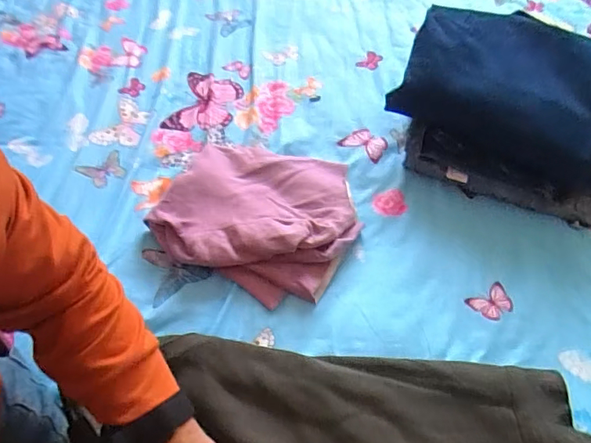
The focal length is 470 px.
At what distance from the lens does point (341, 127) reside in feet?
2.547

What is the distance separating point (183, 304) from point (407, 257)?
29.1 cm

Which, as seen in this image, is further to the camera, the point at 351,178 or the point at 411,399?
the point at 351,178

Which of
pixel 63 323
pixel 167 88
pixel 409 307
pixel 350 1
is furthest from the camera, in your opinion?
pixel 350 1

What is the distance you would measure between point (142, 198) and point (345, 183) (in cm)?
30.0

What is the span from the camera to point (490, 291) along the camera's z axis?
595mm

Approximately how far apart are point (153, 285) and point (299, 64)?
21.11 inches

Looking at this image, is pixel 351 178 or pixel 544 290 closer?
pixel 544 290

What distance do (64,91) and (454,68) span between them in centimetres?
67.1

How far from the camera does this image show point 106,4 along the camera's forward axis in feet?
3.413

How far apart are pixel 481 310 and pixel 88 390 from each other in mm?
445

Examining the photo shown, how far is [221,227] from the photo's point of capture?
1.940 ft

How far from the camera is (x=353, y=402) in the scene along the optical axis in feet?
1.550

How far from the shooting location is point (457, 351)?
540mm

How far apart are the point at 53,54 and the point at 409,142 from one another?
0.726m

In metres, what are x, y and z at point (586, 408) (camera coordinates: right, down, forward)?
(0.300, 0.194, 0.508)

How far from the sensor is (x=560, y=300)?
1.948 feet

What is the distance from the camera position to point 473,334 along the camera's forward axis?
0.556 m

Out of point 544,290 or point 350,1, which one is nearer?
point 544,290

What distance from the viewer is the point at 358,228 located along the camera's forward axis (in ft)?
2.098

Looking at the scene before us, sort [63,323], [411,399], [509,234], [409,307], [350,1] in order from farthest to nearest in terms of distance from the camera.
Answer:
[350,1] > [509,234] > [409,307] > [411,399] > [63,323]

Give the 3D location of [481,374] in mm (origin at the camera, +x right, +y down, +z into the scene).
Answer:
(192, 159, 503)

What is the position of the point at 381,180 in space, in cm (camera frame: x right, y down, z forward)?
(12.8, -6.1, 71.1)
